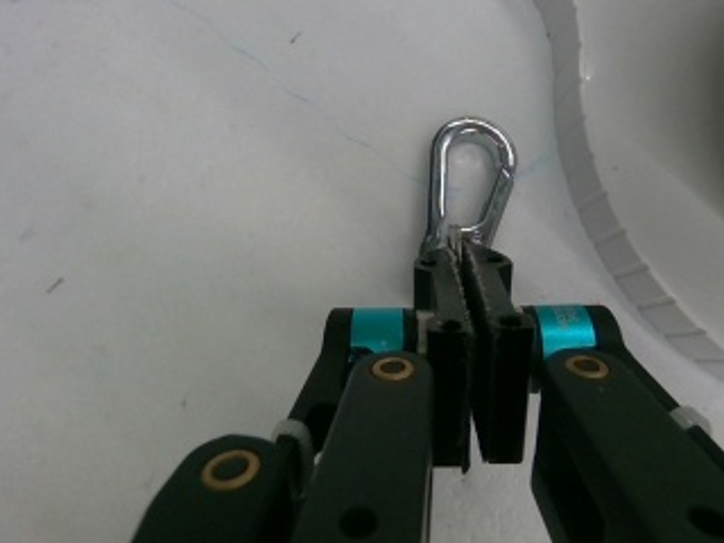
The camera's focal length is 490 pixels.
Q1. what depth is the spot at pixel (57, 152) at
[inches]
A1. roughly 5.1in

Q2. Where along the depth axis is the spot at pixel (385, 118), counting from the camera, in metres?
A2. roughly 0.132m

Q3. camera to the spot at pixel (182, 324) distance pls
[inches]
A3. roughly 4.8in

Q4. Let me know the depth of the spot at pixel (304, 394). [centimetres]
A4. roughly 8.0cm

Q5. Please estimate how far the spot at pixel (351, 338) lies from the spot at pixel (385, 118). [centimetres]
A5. roughly 6.9cm

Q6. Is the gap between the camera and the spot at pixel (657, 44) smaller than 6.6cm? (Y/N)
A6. N

